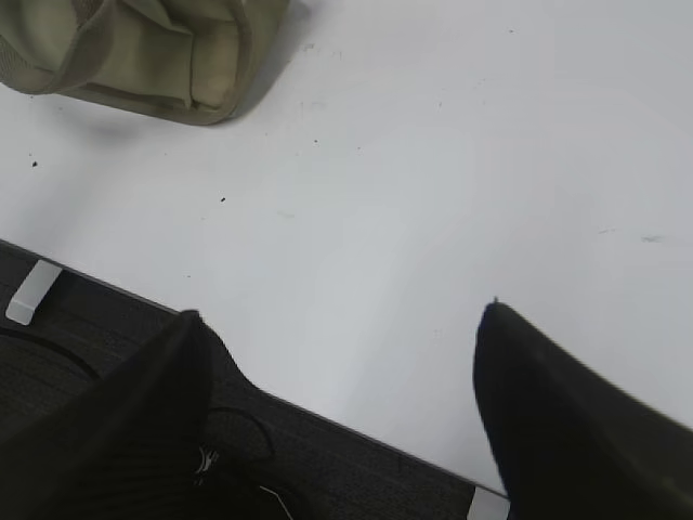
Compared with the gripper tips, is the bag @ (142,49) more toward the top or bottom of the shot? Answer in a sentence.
The bag @ (142,49) is nearer the top of the shot than the gripper tips.
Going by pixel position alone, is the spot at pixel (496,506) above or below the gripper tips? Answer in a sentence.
The spot at pixel (496,506) appears below the gripper tips in the image.
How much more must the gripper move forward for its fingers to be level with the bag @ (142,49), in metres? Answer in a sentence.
Depth-wise, along the approach, the bag @ (142,49) lies in front of the fingers by 0.314 metres.
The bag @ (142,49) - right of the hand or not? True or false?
false
